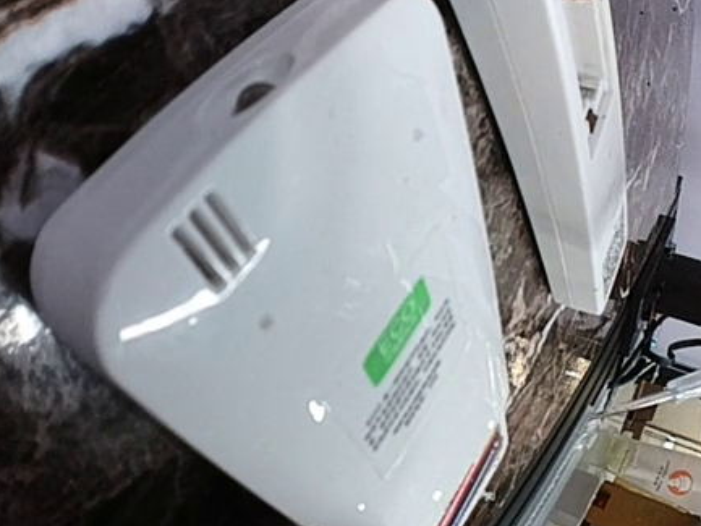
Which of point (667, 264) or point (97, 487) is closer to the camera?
point (97, 487)

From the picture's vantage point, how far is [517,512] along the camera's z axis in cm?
27.9

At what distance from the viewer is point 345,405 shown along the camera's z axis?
0.220ft

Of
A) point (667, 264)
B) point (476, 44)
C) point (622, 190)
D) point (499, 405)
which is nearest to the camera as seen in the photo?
point (476, 44)

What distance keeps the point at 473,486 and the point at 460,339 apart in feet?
0.20

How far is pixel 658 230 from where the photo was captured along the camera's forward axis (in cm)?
49.2

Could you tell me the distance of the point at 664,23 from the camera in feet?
1.00

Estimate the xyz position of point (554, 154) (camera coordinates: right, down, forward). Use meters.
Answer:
(0.044, -0.024, 0.114)

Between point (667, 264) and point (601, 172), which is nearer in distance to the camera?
point (601, 172)

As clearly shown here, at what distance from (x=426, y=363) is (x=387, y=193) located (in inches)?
1.21

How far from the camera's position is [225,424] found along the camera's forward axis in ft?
0.17

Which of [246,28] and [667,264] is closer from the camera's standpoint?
[246,28]

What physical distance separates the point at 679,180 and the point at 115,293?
0.73m

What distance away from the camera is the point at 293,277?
53 mm

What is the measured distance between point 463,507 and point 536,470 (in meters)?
0.18

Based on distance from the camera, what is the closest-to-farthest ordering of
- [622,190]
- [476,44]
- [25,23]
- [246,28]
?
[25,23]
[246,28]
[476,44]
[622,190]

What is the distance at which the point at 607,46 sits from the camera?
0.376 ft

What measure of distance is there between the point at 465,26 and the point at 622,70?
168 mm

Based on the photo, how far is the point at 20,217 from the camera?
46 millimetres

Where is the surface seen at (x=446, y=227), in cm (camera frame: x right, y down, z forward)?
(1.3, -0.5, 7.5)

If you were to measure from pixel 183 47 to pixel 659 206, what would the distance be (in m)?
0.50

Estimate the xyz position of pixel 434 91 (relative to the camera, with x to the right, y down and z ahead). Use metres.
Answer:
(0.010, -0.020, 0.064)

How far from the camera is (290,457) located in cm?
6.1
